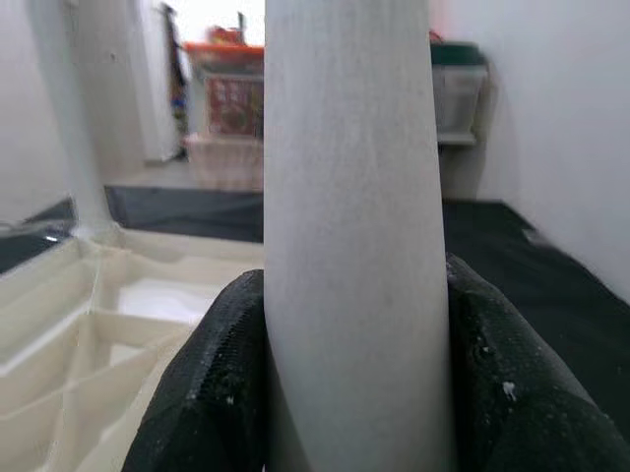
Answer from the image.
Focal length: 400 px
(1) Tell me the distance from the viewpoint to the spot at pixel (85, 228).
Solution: About 514 mm.
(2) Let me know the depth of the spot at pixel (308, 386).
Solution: About 64 mm.
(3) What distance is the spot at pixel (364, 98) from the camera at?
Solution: About 61 mm.
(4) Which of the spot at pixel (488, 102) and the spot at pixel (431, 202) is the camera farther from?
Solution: The spot at pixel (488, 102).
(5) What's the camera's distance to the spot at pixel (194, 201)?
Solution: About 845 mm.
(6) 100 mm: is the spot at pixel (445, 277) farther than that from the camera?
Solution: No.
